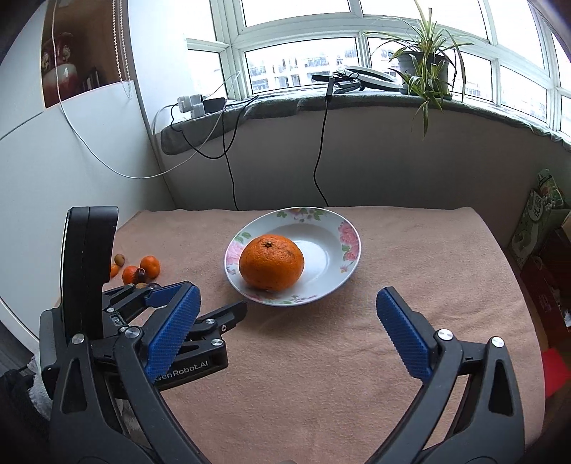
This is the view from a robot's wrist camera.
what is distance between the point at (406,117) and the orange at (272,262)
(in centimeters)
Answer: About 41.3 centimeters.
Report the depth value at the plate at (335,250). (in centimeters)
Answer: 28.5 centimeters.
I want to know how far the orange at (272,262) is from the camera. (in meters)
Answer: I'd estimate 0.223 meters.
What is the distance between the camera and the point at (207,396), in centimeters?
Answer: Its depth is about 15.7 centimeters.
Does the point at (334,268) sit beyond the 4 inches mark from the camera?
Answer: yes
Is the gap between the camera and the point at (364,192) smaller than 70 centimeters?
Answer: yes
